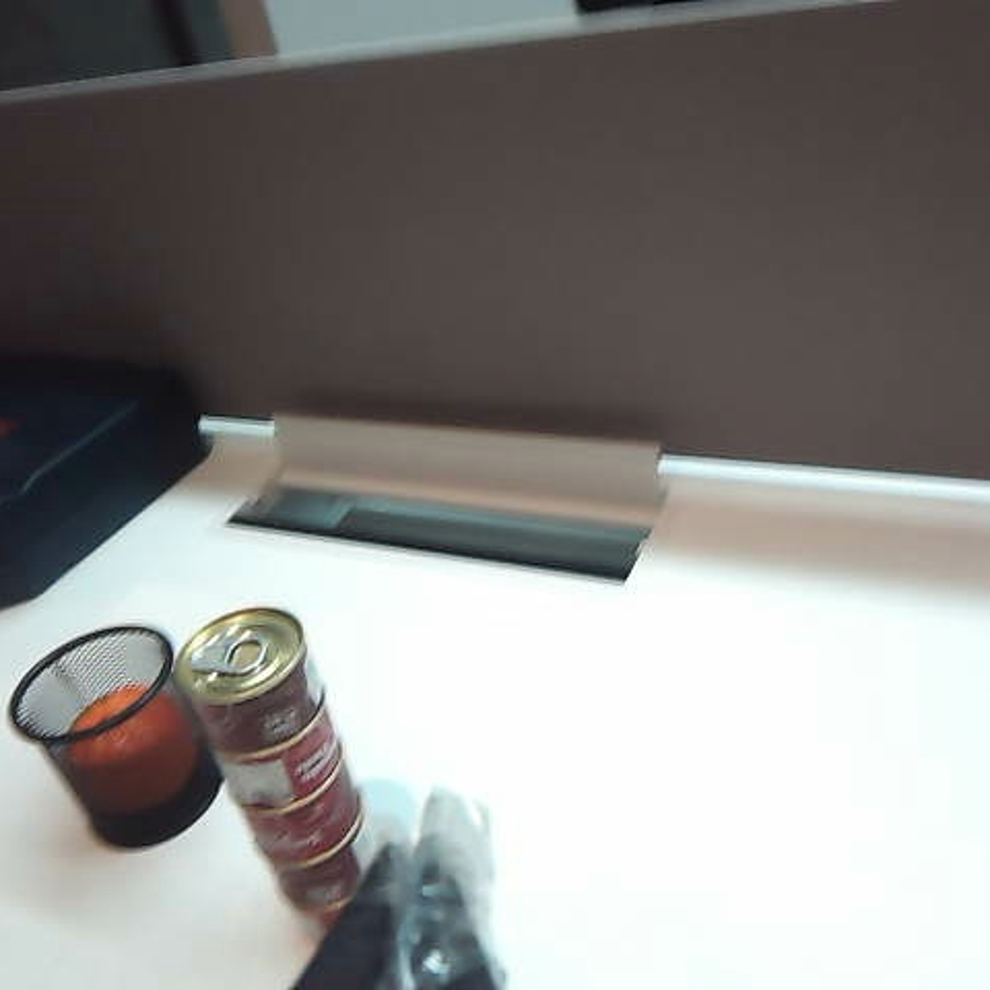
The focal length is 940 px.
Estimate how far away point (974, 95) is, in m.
0.517
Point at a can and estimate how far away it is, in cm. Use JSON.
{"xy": [244, 671], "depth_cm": 39.2}
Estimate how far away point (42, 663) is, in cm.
54.7
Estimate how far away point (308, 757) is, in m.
0.410
